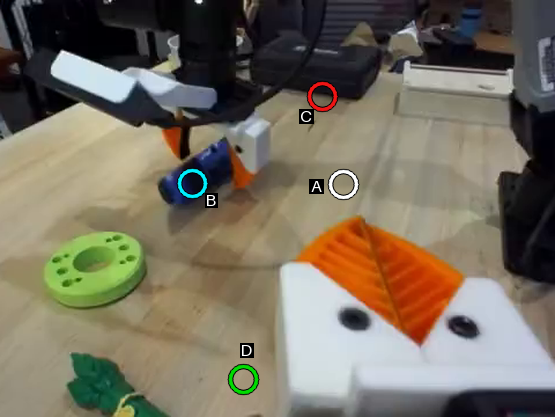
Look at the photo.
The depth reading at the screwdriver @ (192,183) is 49.0 centimetres.
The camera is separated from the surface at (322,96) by 81.2 centimetres.
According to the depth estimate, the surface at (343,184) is 54.9 centimetres from the camera.
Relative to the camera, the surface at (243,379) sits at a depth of 31.6 centimetres.
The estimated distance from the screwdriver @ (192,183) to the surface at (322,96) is 41.4 centimetres.
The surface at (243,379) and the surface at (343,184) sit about 30.4 centimetres from each other.
